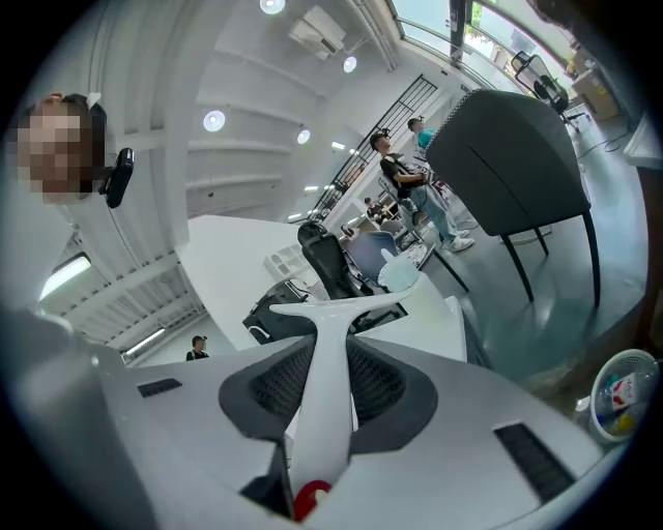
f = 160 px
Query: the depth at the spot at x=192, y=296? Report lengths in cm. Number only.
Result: 286.0
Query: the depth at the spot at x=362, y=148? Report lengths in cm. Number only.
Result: 478.0
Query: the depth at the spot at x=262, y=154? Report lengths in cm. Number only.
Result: 468.4
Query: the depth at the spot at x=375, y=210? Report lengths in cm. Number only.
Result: 356.0
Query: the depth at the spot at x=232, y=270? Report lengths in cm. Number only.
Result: 251.9
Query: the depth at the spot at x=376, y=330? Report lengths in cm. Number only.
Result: 49.4
